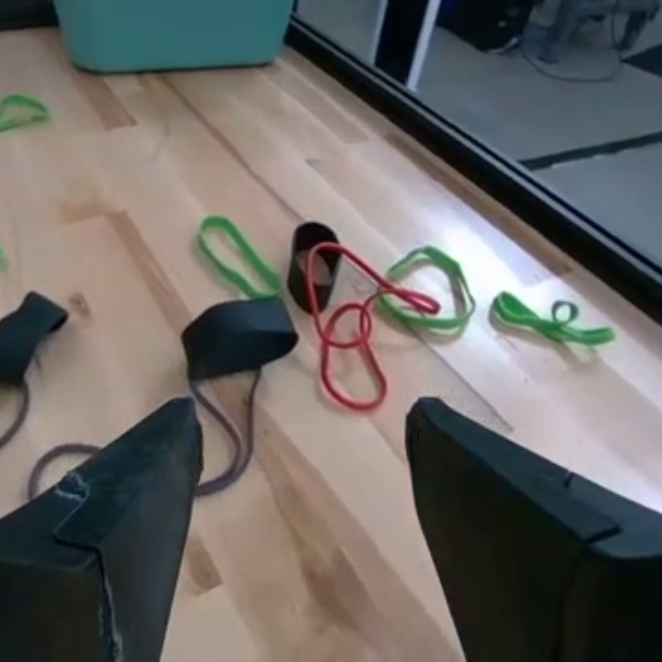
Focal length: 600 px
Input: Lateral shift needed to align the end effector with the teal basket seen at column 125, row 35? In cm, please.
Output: Taken left-right from the claw, the teal basket seen at column 125, row 35 is located 11.0 centimeters left.
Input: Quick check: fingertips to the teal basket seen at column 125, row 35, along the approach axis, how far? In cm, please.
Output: Counting only the direction the gripper points, the teal basket seen at column 125, row 35 is ahead of the jaw tips by 40.4 centimeters.
